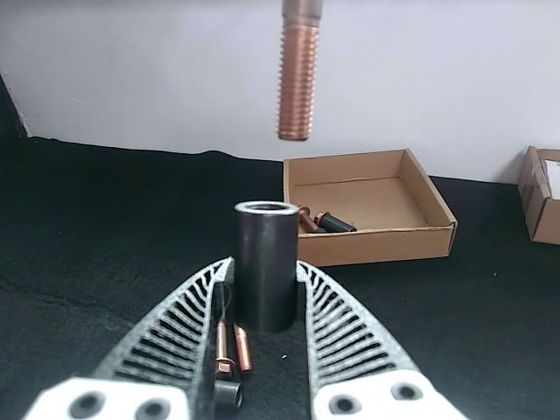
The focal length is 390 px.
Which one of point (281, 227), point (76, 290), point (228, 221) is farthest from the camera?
point (228, 221)

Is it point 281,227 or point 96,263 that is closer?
point 281,227

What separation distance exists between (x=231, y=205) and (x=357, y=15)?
10.04 inches

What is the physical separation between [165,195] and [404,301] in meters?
0.33

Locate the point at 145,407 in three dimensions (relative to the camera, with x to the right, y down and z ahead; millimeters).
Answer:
(-26, 36, 72)

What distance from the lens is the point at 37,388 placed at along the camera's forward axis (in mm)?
298

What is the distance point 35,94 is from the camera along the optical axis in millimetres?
637

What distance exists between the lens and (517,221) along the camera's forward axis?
1.365ft

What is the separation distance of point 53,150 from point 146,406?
691mm

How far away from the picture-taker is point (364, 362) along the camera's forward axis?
0.09 meters

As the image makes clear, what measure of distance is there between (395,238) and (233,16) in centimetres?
32.0

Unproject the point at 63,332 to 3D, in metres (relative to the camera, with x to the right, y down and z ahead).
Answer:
(-0.194, 0.106, 0.341)

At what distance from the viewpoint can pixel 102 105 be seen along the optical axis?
1.982 ft

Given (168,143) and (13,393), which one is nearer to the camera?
(13,393)

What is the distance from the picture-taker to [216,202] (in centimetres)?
49.1

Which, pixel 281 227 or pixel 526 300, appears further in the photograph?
pixel 526 300

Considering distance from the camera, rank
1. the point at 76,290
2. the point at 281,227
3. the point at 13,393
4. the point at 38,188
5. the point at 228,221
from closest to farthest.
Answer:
the point at 281,227 → the point at 13,393 → the point at 76,290 → the point at 228,221 → the point at 38,188

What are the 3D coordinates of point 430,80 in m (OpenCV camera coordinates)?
(0.156, -0.142, 0.436)

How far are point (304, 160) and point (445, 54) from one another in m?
0.19

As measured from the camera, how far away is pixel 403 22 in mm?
413

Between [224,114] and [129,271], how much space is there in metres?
0.25

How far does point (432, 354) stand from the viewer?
29.8 centimetres

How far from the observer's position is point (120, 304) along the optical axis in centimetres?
36.4
